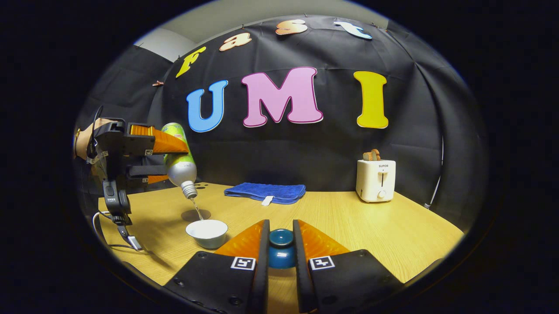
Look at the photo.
Q: distance camera the tabletop near 349,222
No need to be exact.
A: About 0.29 m
Q: distance camera the blue teacup lid near 281,247
No need to be exact.
A: About 0.09 m
Q: distance camera the blue cloth near 266,192
No need to be exact.
A: About 0.60 m
Q: distance camera the round dark coaster near 196,214
No need to be exact.
A: About 0.35 m
Q: distance camera the toaster near 375,179
No need to be exact.
A: About 0.37 m
Q: distance camera point 177,201
No need to be exact.
A: About 0.45 m
Q: What's the camera's distance to point 247,106? No need to be exact.
A: About 0.64 m
Q: How far does point 207,65 lie from the point of view of this shot? No need to be exact.
A: About 0.65 m
